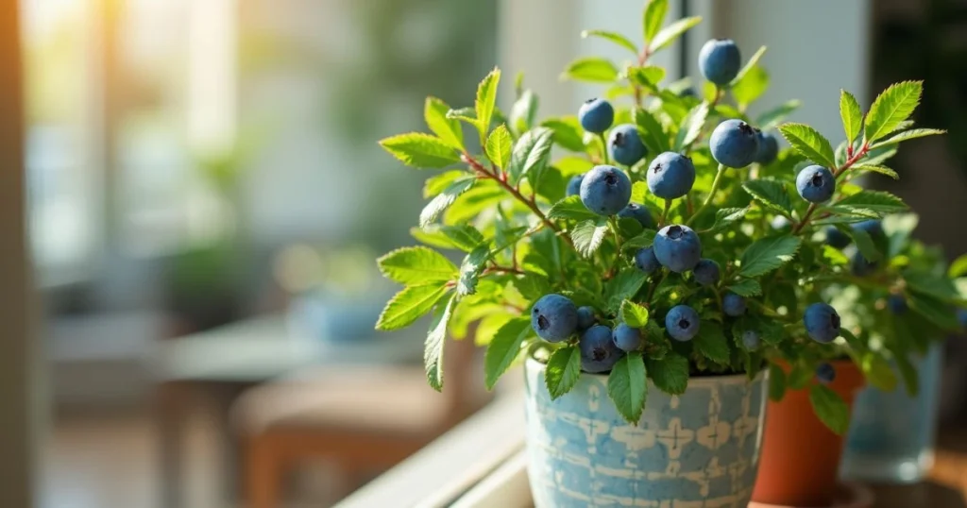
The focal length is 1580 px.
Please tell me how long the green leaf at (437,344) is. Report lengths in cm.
Roughly 3.4cm.
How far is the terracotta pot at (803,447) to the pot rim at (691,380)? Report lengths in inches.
Roughly 6.4in.
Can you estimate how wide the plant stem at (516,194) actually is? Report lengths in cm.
Roughly 0.3cm.
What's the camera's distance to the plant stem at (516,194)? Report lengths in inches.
Roughly 23.9in.
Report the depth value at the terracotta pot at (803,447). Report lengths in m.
Roughly 0.758m.
